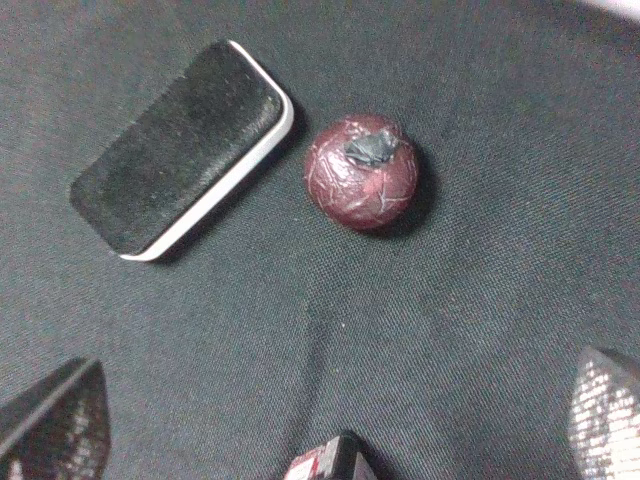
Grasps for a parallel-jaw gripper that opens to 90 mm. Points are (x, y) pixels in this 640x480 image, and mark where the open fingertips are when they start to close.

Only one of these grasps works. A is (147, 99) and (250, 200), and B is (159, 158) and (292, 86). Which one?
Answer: A

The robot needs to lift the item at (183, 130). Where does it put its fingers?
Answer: [[142, 105], [241, 210]]

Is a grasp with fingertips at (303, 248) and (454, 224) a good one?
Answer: No

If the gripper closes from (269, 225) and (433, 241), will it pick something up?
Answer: No

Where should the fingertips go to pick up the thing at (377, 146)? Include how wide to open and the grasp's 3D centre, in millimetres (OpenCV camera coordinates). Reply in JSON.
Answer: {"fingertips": [[288, 195], [435, 153]], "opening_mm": 79, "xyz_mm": [20, -34, 315]}

